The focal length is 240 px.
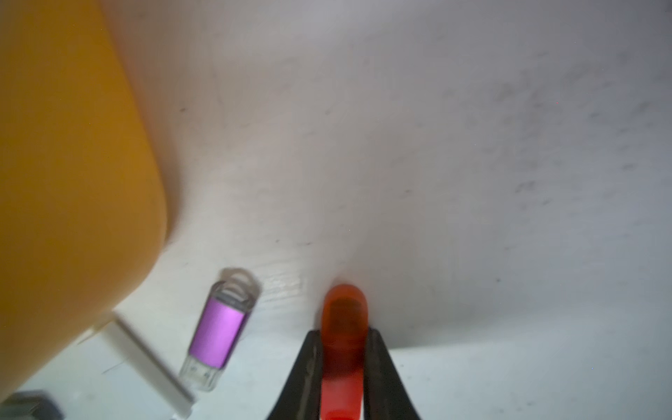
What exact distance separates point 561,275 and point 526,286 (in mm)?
11

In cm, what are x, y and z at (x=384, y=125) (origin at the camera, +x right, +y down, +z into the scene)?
(1.5, -2.3, 7.1)

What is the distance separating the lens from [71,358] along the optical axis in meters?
0.112

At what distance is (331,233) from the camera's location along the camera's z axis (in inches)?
3.26

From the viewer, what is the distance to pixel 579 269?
79 mm

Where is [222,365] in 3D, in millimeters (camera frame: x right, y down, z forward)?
(-47, 60, 97)

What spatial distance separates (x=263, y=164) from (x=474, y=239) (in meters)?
0.074

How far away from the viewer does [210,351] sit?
0.094 metres

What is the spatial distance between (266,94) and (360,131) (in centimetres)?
3.0

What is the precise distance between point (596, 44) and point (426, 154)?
0.048m

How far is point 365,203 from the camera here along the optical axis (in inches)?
3.08

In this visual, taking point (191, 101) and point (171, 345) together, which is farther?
point (171, 345)

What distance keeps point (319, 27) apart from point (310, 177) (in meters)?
0.039

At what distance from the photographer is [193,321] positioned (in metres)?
0.100

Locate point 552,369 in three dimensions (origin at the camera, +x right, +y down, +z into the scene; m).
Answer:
(0.085, 0.058, 0.092)

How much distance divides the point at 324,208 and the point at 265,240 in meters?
0.025

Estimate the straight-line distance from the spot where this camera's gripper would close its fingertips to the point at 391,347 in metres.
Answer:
0.022

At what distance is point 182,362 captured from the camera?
4.23 inches

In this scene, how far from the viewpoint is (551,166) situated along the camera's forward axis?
0.070 meters

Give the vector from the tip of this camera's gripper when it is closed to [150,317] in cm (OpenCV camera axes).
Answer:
(-8.0, -0.7, 0.6)

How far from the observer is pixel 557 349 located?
8.9cm

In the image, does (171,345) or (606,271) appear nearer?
(606,271)

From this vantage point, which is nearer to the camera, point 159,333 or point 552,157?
point 552,157

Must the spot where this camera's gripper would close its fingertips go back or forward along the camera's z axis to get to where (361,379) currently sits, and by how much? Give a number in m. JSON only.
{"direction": "back", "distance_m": 0.018}

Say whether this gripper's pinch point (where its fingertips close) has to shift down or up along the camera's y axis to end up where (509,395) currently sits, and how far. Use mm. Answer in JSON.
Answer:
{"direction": "down", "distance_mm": 21}
